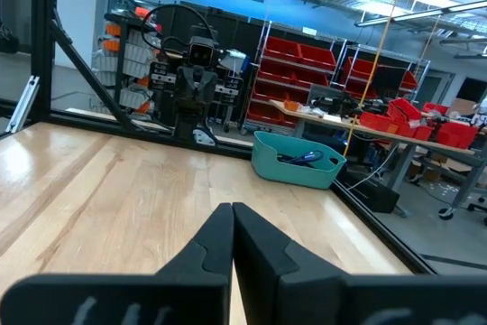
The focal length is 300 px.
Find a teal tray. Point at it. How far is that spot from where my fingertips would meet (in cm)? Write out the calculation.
Where the fingertips would meet: at (230, 215), depth ≈ 10.9 cm
Teal tray: at (323, 179), depth ≈ 64.9 cm
Forward = object depth - fingertip depth = 64.9 - 10.9 = 54.0 cm
Right of the fingertips ≈ 25.6 cm
Down from the fingertips ≈ 1.3 cm
Straight-line distance = sqrt(forward^2 + right^2 + down^2) = sqrt(54.0^2 + 25.6^2 + 1.3^2) = 59.8 cm
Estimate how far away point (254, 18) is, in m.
3.648
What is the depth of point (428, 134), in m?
2.304
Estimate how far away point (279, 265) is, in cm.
6.2
